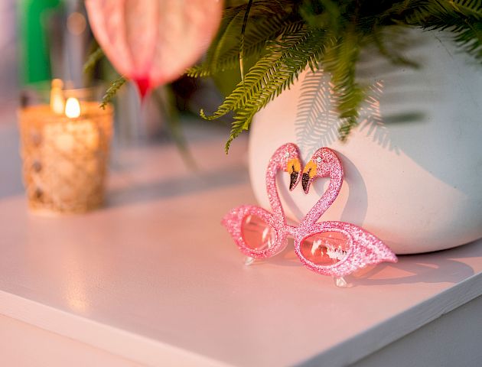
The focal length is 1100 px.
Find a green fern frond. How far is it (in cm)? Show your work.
Pixel: (271, 76)
Endpoints: (226, 144), (324, 30)
Size in pixels = sqrt((324 - 226)**2 + (144 - 30)**2) = 150 px
Real size ~ 11.7 cm
Distance from the camera = focal length * real size / size in pixels = 1100 * 11.7 / 150 = 85.8 cm
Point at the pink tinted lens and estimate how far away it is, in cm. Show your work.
Pixel: (325, 248)
Endpoints: (301, 251), (349, 245)
Size in pixels = sqrt((349 - 301)**2 + (251 - 245)**2) = 48 px
Real size ~ 4.0 cm
Distance from the camera = focal length * real size / size in pixels = 1100 * 4.0 / 48 = 91.7 cm
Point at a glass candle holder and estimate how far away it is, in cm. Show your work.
Pixel: (65, 150)
Endpoints: (60, 82), (63, 211)
Size in pixels = sqrt((63 - 60)**2 + (211 - 82)**2) = 129 px
Real size ~ 13.2 cm
Distance from the camera = focal length * real size / size in pixels = 1100 * 13.2 / 129 = 112.6 cm
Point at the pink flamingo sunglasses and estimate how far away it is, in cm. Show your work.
Pixel: (309, 233)
Endpoints: (242, 206), (396, 261)
Size in pixels = sqrt((396 - 242)**2 + (261 - 206)**2) = 164 px
Real size ~ 13.4 cm
Distance from the camera = focal length * real size / size in pixels = 1100 * 13.4 / 164 = 89.9 cm
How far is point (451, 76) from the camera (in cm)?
87.6
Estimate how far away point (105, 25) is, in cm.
85.9
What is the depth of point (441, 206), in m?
0.89
